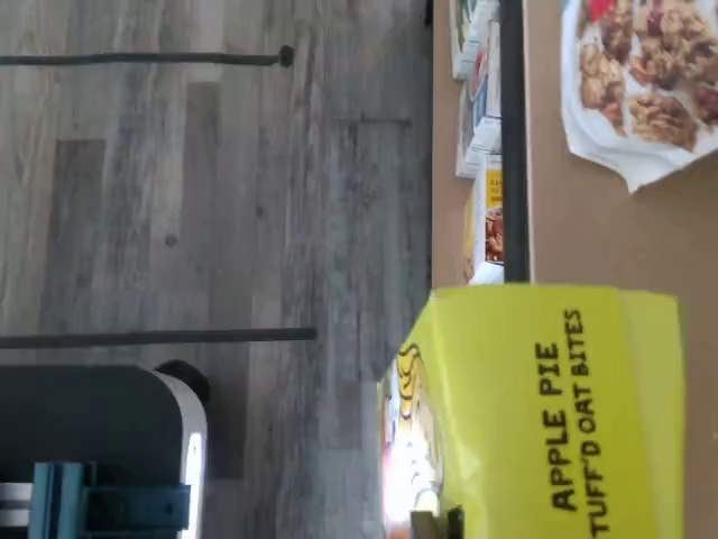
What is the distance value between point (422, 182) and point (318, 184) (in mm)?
169

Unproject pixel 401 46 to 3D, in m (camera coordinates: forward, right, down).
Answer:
(1.146, 0.055, -0.396)

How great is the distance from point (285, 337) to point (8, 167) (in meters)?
0.54

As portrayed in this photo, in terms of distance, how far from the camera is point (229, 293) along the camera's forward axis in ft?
3.47

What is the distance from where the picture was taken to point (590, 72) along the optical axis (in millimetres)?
291

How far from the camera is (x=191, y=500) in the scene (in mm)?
648

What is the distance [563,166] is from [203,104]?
0.92m

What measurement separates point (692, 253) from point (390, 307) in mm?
744

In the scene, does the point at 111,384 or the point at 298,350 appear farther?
the point at 298,350

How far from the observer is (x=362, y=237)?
42.20 inches

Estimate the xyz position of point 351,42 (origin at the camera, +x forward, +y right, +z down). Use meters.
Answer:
(1.148, -0.029, -0.404)

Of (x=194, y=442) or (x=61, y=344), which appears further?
(x=61, y=344)

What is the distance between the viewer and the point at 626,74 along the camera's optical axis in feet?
0.88

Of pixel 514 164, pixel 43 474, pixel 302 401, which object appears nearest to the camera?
pixel 514 164

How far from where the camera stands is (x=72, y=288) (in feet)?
3.49

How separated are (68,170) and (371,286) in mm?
531

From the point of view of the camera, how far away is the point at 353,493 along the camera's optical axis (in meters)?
0.99

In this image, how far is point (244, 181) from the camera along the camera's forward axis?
43.19 inches

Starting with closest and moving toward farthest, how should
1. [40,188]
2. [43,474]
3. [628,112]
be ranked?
1. [628,112]
2. [43,474]
3. [40,188]

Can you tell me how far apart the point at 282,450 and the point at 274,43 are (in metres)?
0.67

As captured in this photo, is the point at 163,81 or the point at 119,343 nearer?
the point at 119,343

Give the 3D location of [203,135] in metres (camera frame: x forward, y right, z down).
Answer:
(1.117, -0.272, -0.241)

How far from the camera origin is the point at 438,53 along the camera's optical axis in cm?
105.8
